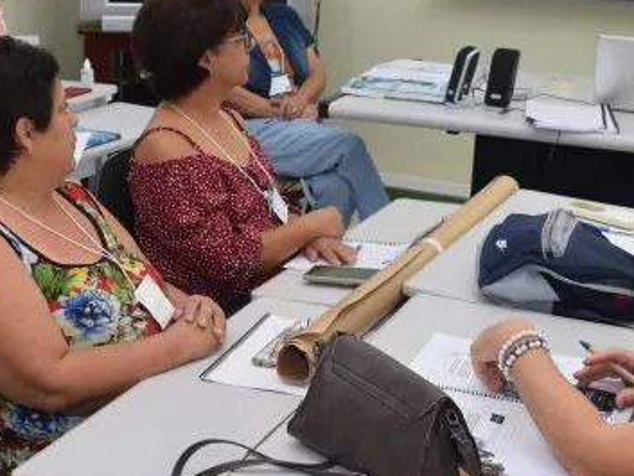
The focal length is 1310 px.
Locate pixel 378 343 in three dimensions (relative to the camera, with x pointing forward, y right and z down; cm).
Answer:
(229, 11, 18)

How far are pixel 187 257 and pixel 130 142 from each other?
3.70ft

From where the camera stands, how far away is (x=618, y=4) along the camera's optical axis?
570 centimetres

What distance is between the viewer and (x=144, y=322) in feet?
7.65

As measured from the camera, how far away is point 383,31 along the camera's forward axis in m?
6.13

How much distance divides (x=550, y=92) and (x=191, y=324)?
8.22 ft

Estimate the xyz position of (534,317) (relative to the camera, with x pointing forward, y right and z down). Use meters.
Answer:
(2.52, 0.41, 0.15)

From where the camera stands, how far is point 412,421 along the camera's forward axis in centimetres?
172

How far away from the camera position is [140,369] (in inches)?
85.4

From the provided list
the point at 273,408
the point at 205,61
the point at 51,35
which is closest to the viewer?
the point at 273,408

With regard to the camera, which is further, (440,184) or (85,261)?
(440,184)

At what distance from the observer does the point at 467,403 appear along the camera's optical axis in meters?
2.06

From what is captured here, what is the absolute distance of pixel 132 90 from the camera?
5223 millimetres

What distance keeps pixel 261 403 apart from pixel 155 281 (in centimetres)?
46

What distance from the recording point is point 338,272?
276cm

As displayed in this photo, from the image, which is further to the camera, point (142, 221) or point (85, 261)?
point (142, 221)

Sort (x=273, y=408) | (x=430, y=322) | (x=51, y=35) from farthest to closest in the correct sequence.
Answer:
1. (x=51, y=35)
2. (x=430, y=322)
3. (x=273, y=408)

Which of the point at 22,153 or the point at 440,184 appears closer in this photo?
the point at 22,153

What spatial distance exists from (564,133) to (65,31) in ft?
9.38

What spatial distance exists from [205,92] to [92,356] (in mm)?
1000

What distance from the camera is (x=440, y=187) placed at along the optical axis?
6.21 meters

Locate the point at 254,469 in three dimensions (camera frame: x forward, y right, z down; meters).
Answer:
(1.82, -0.09, 0.32)

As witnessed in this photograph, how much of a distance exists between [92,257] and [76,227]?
71mm
